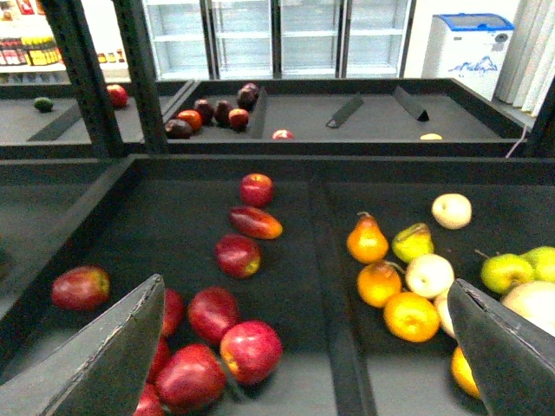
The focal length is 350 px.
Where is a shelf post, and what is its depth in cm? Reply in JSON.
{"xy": [66, 19], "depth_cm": 77.4}
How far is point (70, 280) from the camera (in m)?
0.58
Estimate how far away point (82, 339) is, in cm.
7.1
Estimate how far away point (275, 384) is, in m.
0.48
